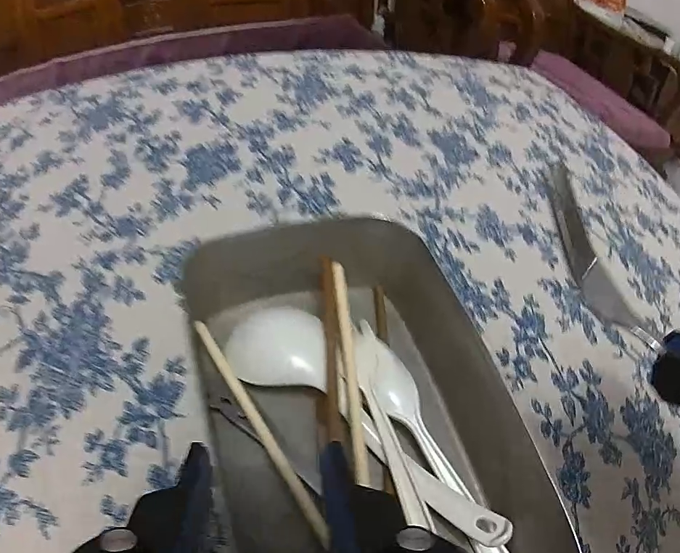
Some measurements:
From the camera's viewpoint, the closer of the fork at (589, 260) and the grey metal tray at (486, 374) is the fork.
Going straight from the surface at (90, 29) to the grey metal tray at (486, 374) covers 120.6cm.
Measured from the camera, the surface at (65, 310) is 23.5cm away.
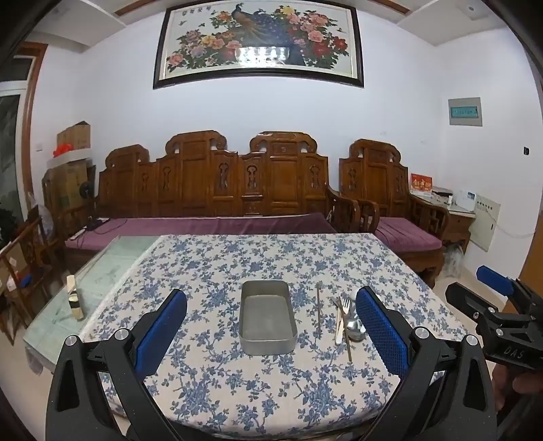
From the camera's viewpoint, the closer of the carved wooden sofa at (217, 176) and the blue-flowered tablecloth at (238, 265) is the blue-flowered tablecloth.
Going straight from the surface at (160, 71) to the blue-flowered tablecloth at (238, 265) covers 180.7cm.
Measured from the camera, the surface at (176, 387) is 28.8cm away.
